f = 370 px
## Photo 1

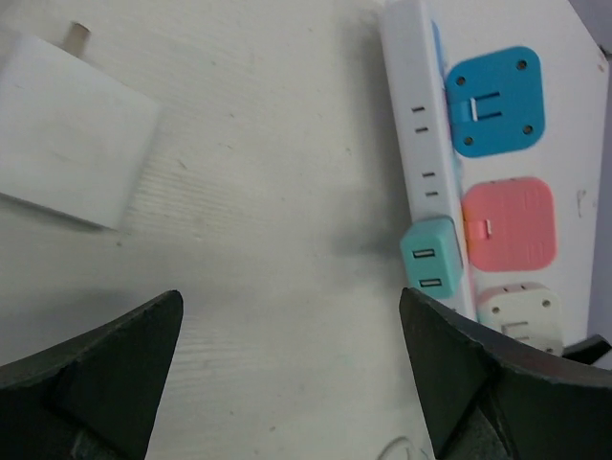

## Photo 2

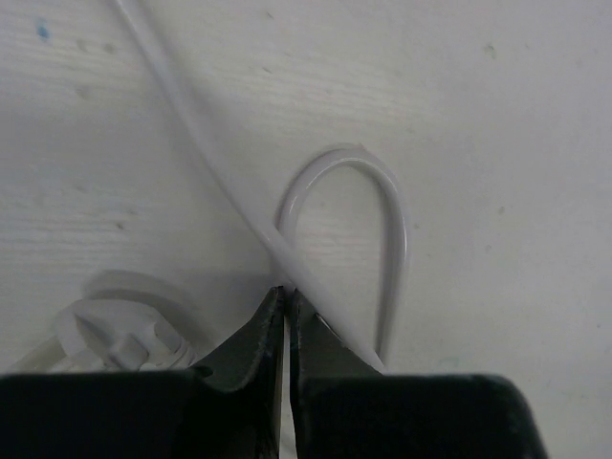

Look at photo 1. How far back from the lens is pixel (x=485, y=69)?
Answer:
229 millimeters.
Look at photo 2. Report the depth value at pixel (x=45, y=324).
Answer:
136 millimeters.
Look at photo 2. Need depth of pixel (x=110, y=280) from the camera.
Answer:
137 millimeters.
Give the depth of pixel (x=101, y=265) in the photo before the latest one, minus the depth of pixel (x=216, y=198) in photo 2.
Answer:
29 millimeters.
